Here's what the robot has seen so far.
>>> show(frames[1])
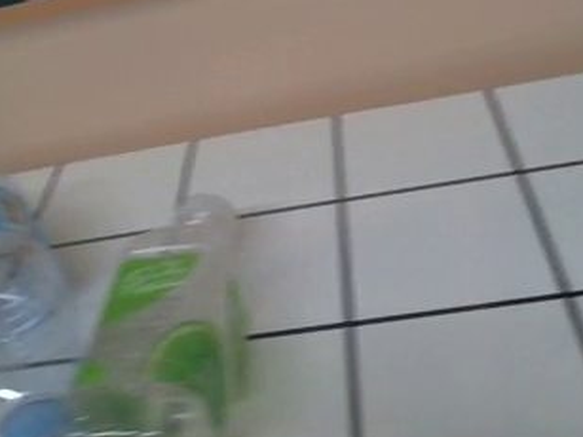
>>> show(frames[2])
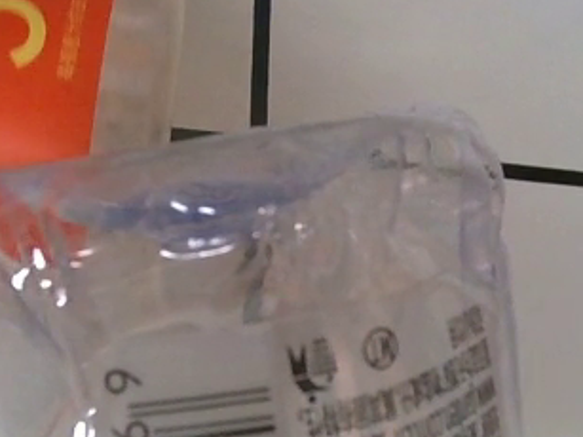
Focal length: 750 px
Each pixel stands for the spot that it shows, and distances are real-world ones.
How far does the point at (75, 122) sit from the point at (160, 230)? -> 0.040 meters
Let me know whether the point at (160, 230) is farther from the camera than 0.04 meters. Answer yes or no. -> yes
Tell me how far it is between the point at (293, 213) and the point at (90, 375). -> 0.022 meters
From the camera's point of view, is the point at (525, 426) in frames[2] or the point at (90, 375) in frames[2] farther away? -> the point at (525, 426) in frames[2]
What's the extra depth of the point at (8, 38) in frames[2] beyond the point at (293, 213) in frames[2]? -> 0.032 meters
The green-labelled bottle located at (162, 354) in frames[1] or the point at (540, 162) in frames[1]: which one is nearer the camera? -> the green-labelled bottle located at (162, 354) in frames[1]
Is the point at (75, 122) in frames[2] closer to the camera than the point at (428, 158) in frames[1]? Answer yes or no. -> yes
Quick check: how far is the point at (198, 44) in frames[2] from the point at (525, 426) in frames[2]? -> 0.115 meters
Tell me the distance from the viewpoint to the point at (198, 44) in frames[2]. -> 0.170 meters
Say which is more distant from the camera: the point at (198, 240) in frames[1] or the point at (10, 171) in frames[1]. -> the point at (10, 171) in frames[1]
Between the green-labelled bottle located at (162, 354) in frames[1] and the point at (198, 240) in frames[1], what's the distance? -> 0.068 meters
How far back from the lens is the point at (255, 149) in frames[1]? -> 0.498 meters
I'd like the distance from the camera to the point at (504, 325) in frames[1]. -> 0.335 meters
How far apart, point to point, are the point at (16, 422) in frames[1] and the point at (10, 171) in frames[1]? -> 0.301 meters
